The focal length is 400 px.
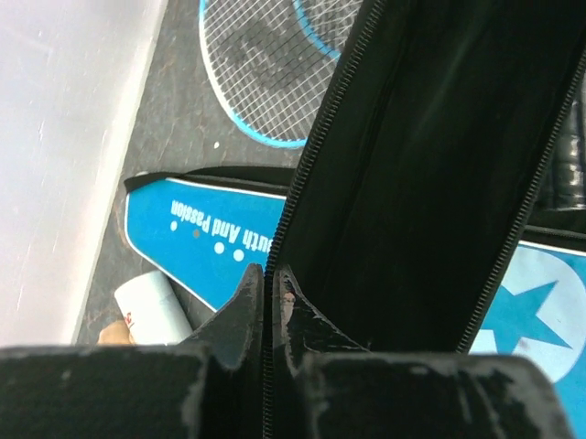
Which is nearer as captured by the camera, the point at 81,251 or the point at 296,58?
the point at 296,58

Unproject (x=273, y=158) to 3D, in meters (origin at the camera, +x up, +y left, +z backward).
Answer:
(0.065, 0.022, -0.422)

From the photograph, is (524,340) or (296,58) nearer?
(524,340)

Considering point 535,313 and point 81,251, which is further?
point 81,251

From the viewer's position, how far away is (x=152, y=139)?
51.1 cm

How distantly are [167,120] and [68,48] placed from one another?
13.5 centimetres

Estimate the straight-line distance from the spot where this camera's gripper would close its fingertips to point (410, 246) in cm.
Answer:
7.1

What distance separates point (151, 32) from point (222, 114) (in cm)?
16.8

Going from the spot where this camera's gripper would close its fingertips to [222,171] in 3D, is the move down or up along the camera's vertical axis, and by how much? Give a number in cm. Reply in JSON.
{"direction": "up", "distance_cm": 7.3}

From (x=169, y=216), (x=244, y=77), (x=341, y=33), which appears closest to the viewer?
(x=341, y=33)

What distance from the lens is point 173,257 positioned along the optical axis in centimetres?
46.4

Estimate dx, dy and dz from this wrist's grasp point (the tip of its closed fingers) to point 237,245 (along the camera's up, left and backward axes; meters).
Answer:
(-0.008, 0.050, -0.264)

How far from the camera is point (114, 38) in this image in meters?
0.487

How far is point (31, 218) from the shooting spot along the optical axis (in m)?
0.500

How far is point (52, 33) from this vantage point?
42.9cm

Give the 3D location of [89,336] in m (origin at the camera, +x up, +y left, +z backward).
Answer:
(-0.181, 0.317, -0.597)

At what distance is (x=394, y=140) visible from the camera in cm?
17.1

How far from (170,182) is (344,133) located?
1.155 feet

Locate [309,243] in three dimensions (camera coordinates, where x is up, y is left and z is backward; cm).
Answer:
(-1.0, -0.6, -16.0)

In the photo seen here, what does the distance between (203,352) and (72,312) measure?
68.3 centimetres

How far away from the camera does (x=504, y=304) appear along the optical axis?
30.2cm

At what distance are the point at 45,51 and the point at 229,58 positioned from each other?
0.702 ft

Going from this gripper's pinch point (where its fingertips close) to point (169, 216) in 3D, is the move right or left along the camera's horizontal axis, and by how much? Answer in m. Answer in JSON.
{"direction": "left", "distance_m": 0.138}

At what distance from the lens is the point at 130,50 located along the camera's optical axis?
50.8 cm

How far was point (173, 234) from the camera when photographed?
462mm

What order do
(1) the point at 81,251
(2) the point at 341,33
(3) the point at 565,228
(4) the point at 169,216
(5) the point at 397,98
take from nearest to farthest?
(5) the point at 397,98, (3) the point at 565,228, (2) the point at 341,33, (4) the point at 169,216, (1) the point at 81,251
